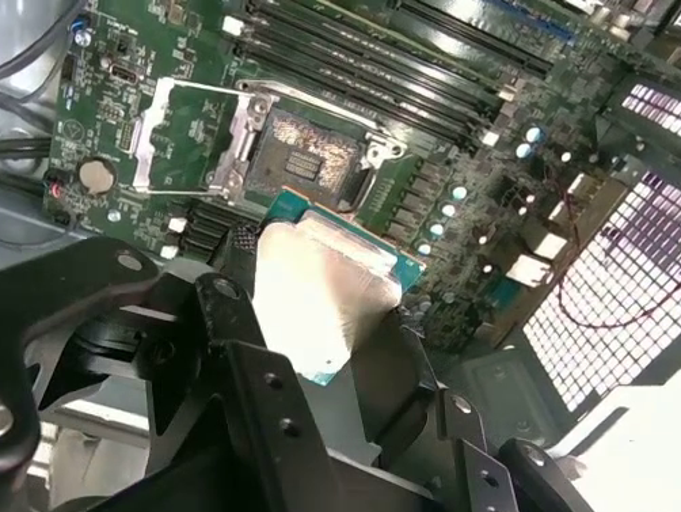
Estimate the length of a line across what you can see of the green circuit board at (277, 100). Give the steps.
Real size ≈ 27.7 cm
Edges: (93, 38), (559, 196)
Apparent size = √((559 - 93)² + (196 - 38)²) = 492 px
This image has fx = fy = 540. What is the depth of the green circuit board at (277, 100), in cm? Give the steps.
Distance = focal length × real size / apparent size = 540 × 27.7 / 492 = 30.4 cm
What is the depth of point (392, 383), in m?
0.134
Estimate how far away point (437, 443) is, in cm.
10.5
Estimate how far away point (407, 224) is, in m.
0.339
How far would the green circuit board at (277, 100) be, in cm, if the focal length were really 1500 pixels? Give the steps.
Distance = focal length × real size / apparent size = 1500 × 27.7 / 492 = 84.5 cm
